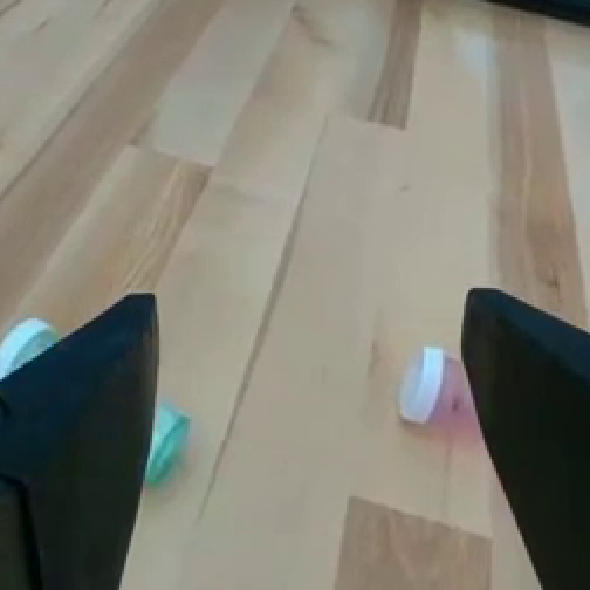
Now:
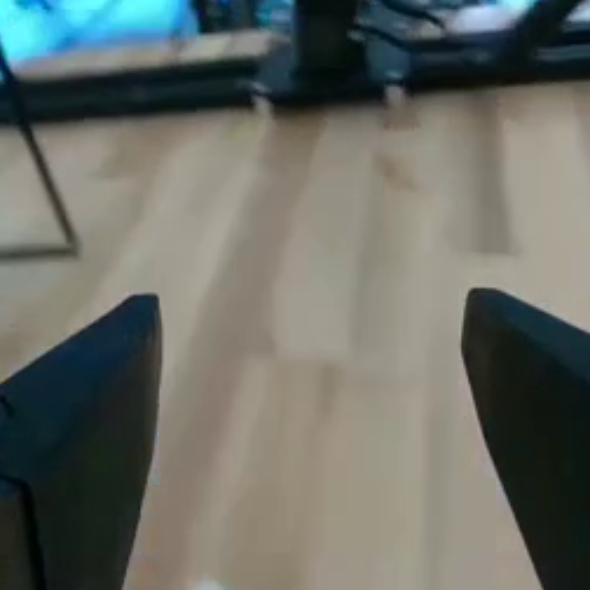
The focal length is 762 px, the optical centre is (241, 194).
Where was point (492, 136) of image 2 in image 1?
[410, 24]
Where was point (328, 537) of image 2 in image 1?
[161, 314]
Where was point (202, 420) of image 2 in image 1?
[58, 183]
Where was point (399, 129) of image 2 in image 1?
out of view
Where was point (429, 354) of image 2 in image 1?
[300, 188]
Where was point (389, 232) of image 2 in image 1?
[291, 75]
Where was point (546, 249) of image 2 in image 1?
[433, 132]
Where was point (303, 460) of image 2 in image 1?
[153, 244]
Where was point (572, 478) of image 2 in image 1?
on the gripper
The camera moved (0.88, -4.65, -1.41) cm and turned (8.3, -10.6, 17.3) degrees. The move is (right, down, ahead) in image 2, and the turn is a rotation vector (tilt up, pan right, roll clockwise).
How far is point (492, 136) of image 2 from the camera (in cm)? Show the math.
In image 1: (410, 24)
Lens distortion: small
Without the rotation = (410, 24) rotated by (-8.3, 10.6, -17.3) degrees = (512, 65)
Parallax in y = 65 − 136 = -71 px
Pixels from centre = 65 − 194 = -129 px
Depth = (focal length × move down − pixels from centre × move ahead) / parallax = (762 × (-4.65) − (-129) × (-1.41)) / (-71) = (-3543.3 − 181.89) / (-71) = -3725.19 / (-71) = 52.5 cm
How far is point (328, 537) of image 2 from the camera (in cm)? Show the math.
In image 1: (161, 314)
Lens distortion: small
Without the rotation = (161, 314) rotated by (-8.3, 10.6, -17.3) degrees = (358, 427)
Parallax in y = 427 − 537 = -110 px
Pixels from centre = 427 − 194 = 233 px
Depth = (focal length × move down − pixels from centre × move ahead) / parallax = (762 × (-4.65) − 233 × (-1.41)) / (-110) = (-3543.3 − (-328.53)) / (-110) = -3214.77 / (-110) = 29.2 cm
